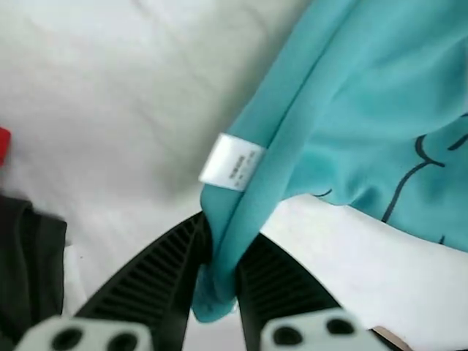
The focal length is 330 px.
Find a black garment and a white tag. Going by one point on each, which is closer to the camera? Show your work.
Black garment: pixel (31, 237), depth ≈ 15.0 cm
White tag: pixel (235, 157), depth ≈ 10.7 cm
Comparison: 10.7 < 15.0
Answer: white tag
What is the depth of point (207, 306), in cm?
13.1
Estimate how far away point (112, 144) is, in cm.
14.4
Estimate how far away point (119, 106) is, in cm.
13.6
